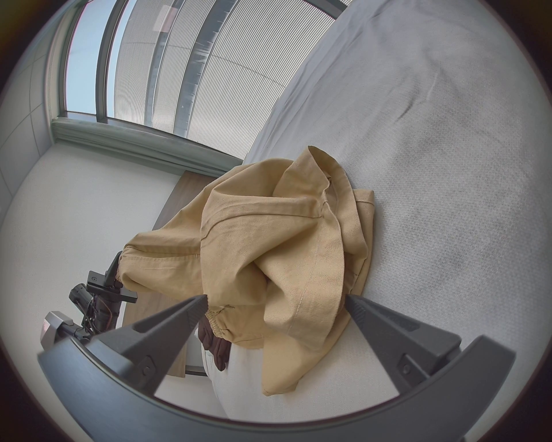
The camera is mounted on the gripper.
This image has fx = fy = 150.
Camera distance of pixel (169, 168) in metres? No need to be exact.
It's 1.18 metres away.
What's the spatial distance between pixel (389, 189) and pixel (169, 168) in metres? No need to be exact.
Around 1.60 metres, point to point.
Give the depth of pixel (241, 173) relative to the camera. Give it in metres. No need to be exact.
Approximately 0.16 metres.
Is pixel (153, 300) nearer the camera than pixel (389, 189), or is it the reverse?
Looks like pixel (389, 189).
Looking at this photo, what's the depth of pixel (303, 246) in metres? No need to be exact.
It's about 0.11 metres away.
